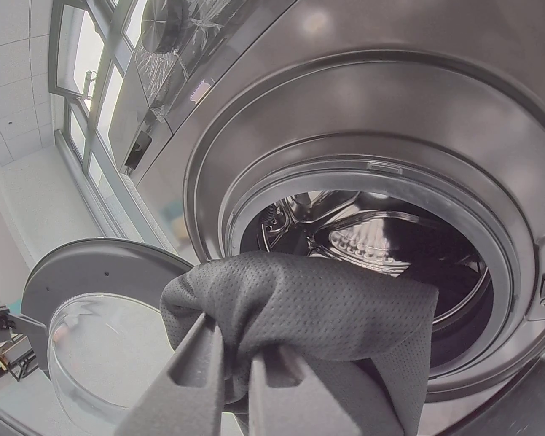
(1) Give the depth of the point at (298, 27) relative to the camera. I need it in millimeters. Just the number.
Solution: 99
(2) Give the depth of the point at (365, 257) relative to the camera. I need it in millimeters. Just the number.
Solution: 567
(3) Give the depth of the point at (328, 151) relative to the camera. I need it in millimeters. Just the number.
Solution: 151
(4) Give the depth of the point at (118, 47) relative to the camera. I need it in millimeters. Just the number.
Solution: 995
(5) Give the depth of the point at (363, 148) relative to the camera. I need it in millimeters. Just the number.
Solution: 137
(6) Give the depth of the point at (203, 42) relative to the camera. I need it in millimeters. Just the number.
Solution: 125
